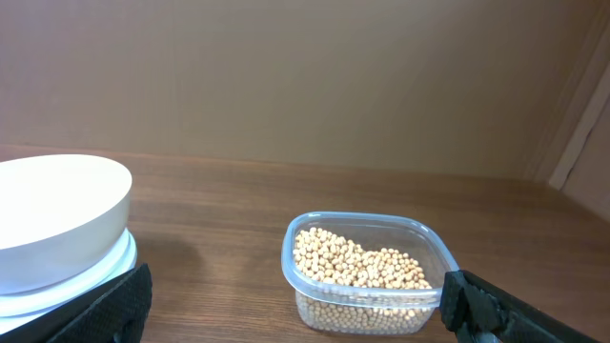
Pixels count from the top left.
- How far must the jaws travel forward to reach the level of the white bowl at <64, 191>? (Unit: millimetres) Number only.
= 234
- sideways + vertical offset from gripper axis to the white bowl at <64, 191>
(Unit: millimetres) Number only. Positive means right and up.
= (-273, -94)
